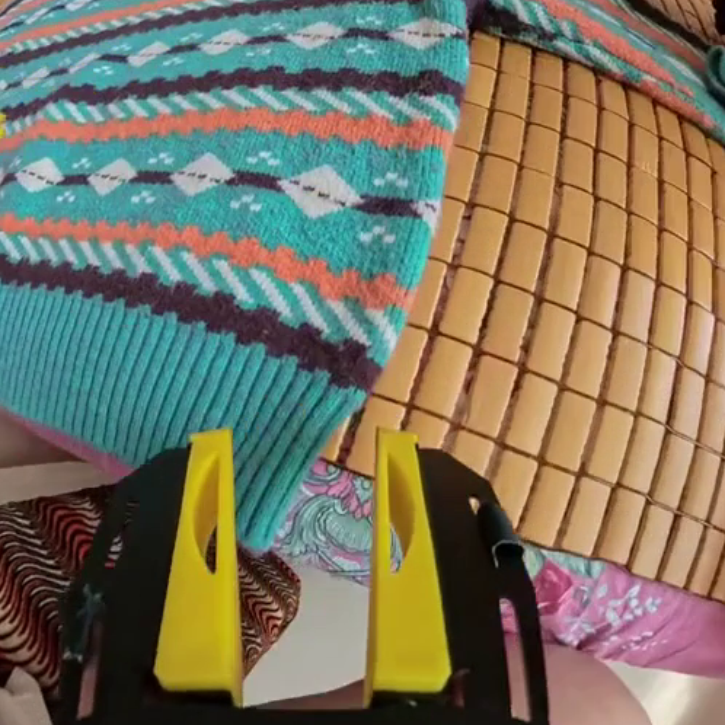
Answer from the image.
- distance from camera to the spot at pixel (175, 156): 23.6 centimetres
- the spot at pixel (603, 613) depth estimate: 20.0 centimetres
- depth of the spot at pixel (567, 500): 20.5 centimetres
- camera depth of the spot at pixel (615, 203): 23.7 centimetres
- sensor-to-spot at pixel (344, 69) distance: 23.4 centimetres
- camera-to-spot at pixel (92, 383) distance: 21.0 centimetres
